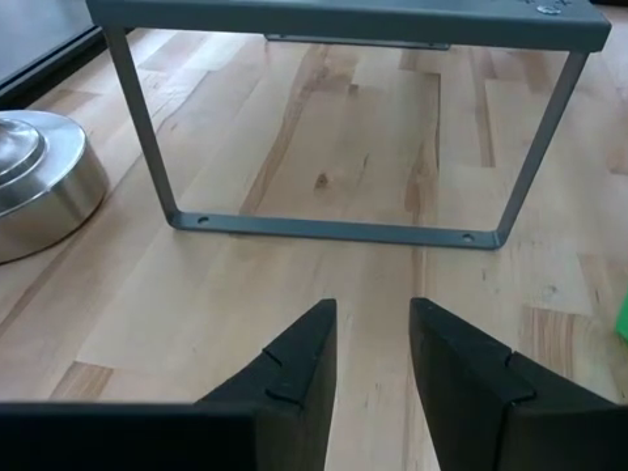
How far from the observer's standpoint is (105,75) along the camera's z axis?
16.89 inches

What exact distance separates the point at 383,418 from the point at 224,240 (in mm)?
144

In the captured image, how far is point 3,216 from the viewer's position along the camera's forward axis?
245 mm

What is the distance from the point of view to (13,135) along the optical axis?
267 millimetres

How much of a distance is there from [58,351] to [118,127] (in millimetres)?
210

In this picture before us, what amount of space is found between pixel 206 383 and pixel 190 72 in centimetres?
33.3

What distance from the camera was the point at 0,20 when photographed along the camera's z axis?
48.4 cm

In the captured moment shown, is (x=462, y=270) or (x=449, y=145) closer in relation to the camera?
(x=462, y=270)

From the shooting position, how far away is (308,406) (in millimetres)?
59

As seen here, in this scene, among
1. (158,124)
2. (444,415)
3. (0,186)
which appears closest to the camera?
(444,415)

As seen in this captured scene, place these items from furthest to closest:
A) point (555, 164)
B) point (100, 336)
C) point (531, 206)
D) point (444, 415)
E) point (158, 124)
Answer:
point (158, 124), point (555, 164), point (531, 206), point (100, 336), point (444, 415)

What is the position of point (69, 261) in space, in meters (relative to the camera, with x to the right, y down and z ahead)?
(-0.147, 0.015, 0.262)

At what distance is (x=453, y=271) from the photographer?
25.0 centimetres

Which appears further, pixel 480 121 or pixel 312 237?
pixel 480 121

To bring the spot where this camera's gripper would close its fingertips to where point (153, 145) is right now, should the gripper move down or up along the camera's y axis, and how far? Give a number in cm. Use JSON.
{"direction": "up", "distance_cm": 7.1}

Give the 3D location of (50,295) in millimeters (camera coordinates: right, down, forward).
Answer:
(-148, 34, 244)

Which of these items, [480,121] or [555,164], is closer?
[555,164]

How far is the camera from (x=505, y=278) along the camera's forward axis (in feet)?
0.80

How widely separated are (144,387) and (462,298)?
0.17 metres

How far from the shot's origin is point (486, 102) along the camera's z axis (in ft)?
1.28

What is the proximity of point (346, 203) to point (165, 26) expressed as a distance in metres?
0.15

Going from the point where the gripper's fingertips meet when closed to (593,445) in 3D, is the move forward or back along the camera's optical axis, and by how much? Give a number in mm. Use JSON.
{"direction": "back", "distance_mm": 68}

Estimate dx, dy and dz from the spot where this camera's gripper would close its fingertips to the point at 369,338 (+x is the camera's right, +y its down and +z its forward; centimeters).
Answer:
(1.3, 3.3, 11.1)

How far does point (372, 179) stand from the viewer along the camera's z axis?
311mm

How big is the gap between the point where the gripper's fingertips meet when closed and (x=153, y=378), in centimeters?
14.5

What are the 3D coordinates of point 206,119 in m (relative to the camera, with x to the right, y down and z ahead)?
(-0.092, -0.100, 0.371)

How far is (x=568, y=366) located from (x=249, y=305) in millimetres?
169
